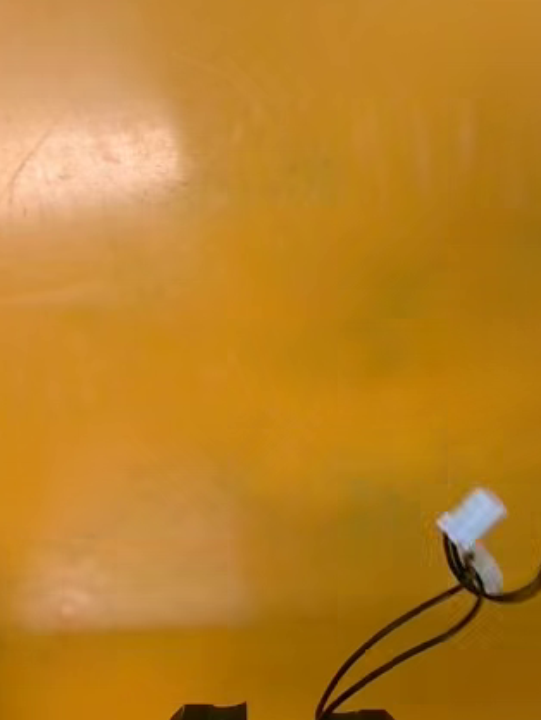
[INFO] measured depth of the point at (x=510, y=4): 12.1cm
[INFO] distance from the point at (x=367, y=648) to the point at (x=279, y=669): 2.2cm
[INFO] distance camera to the point at (x=453, y=415): 14.1cm
[INFO] nearest pick (the point at (x=99, y=304), the point at (x=279, y=669)): the point at (x=99, y=304)
[INFO] the point at (x=367, y=648) distance from lens: 15.8cm
[INFO] camera-to-point at (x=224, y=93) distance: 12.7cm
[INFO] distance from camera to the point at (x=321, y=417): 14.3cm
[INFO] the point at (x=321, y=417) to the point at (x=453, y=415) straight line: 2.8cm
